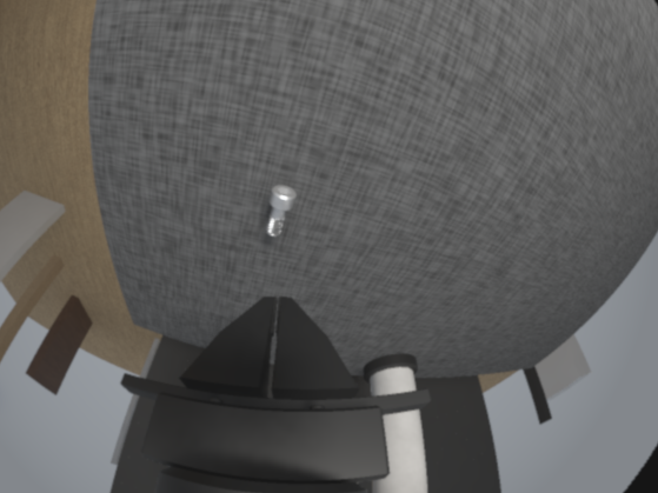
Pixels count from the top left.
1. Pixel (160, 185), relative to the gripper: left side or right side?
left
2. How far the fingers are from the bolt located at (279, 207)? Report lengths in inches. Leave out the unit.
3.1
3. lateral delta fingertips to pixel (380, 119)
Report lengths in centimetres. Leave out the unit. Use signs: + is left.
-6.4
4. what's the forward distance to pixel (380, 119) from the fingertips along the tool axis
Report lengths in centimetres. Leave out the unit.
9.2
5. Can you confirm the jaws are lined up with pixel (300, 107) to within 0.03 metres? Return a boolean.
false
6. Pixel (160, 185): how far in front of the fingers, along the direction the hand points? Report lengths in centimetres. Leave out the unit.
10.2
